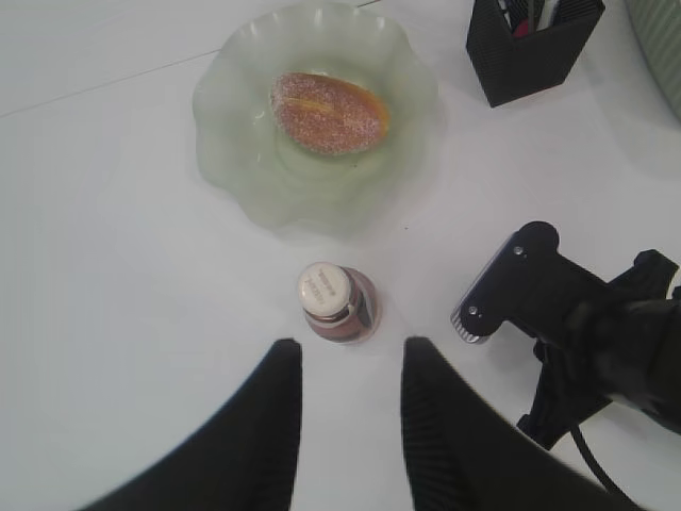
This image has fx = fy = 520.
- the coffee at (337, 303) camera distance: 309 mm
- the plate at (239, 161) camera distance: 485 mm
- the bread at (331, 111) camera distance: 448 mm
- the point at (89, 125) camera distance: 547 mm
